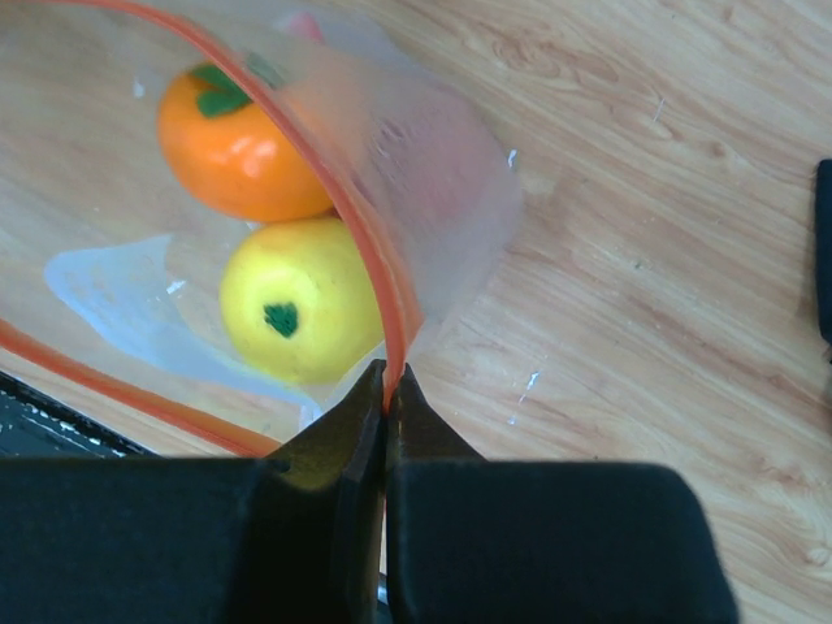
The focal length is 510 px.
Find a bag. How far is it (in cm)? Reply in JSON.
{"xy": [117, 256], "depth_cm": 34.8}
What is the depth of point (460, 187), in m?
0.320
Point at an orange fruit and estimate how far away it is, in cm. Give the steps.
Location: (226, 152)
Endpoints: (169, 86), (285, 220)
Apparent span = √((285 − 169)² + (220 − 86)²) = 177 px
Real span ≈ 6.6 cm
Distance = focal length × real span / apparent span = 510 × 6.6 / 177 = 19.0 cm
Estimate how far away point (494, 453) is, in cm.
35.4
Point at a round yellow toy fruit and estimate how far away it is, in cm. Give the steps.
Location: (302, 319)
Endpoints: (276, 224), (319, 382)
Apparent span = √((319 − 276)² + (382 − 224)²) = 164 px
Real span ≈ 7.0 cm
Distance = focal length × real span / apparent span = 510 × 7.0 / 164 = 21.8 cm
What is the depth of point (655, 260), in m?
0.335
